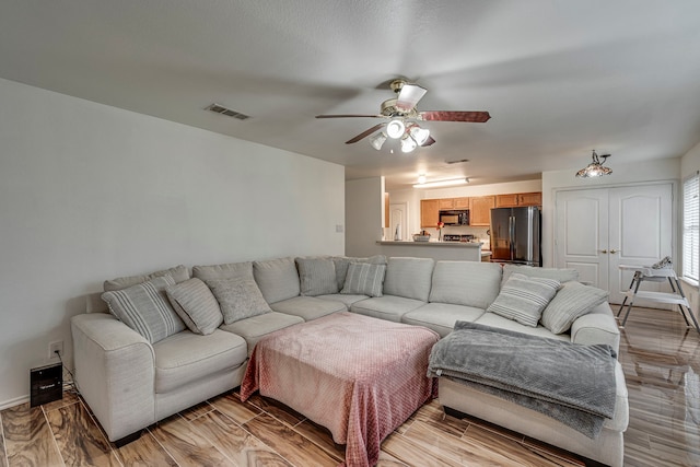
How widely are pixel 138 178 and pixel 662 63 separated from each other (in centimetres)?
414

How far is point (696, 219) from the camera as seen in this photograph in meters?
4.14

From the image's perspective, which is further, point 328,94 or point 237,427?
point 328,94

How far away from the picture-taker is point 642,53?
1896 mm

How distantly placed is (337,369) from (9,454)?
195cm

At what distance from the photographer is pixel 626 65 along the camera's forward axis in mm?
2045

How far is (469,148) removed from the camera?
13.6 feet

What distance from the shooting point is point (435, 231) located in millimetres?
8367

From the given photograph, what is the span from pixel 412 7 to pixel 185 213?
9.30ft

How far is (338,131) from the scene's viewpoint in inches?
136

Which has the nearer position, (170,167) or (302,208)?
(170,167)

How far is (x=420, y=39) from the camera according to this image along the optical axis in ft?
5.78

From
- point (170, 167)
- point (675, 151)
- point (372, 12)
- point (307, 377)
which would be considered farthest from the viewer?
point (675, 151)

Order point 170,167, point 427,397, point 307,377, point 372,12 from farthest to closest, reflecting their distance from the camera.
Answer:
point 170,167
point 427,397
point 307,377
point 372,12

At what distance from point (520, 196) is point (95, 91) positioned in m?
7.17

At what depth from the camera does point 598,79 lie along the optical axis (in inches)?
88.4

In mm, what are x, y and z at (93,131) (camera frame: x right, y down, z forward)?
(-2189, -868, 2676)

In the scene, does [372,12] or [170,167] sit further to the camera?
[170,167]

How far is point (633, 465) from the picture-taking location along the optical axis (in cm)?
174

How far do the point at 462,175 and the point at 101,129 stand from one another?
5539mm

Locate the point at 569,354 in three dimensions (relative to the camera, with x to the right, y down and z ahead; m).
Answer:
(1.36, 0.75, 1.94)

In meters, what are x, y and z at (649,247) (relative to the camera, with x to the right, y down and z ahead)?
(4.86, 0.23, 5.10)

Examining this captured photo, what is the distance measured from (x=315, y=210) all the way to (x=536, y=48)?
136 inches
